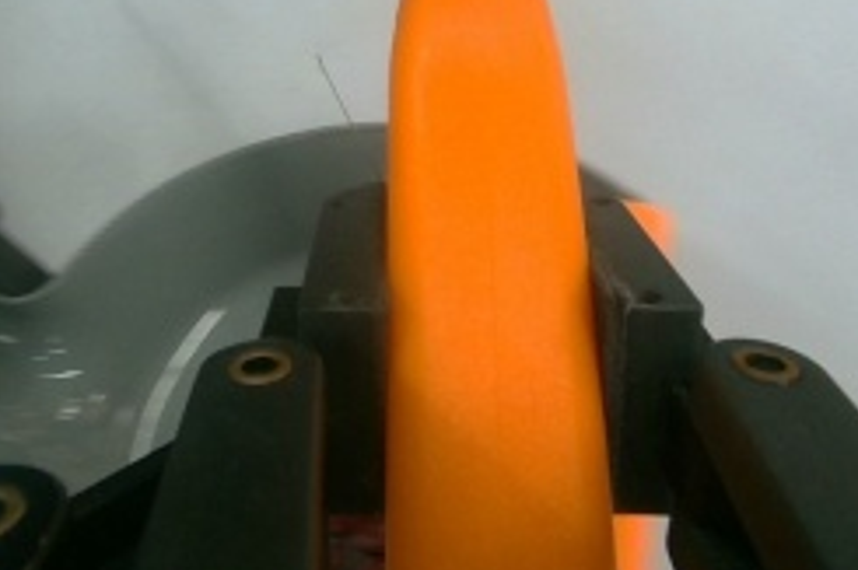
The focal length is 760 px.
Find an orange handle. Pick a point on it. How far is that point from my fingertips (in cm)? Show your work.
Where the fingertips would meet: at (458, 246), depth ≈ 11.2 cm
Orange handle: at (499, 480), depth ≈ 7.3 cm
Ahead = object depth - fingertip depth = 7.3 - 11.2 = -3.9 cm
Right of the fingertips ≈ 0.1 cm
Down from the fingertips ≈ 2.0 cm
Straight-line distance = √(ahead² + right² + down²) = √((-3.9)² + 0.1² + 2.0²) = 4.4 cm
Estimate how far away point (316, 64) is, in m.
0.277
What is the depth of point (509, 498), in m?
0.073
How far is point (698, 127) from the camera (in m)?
0.234
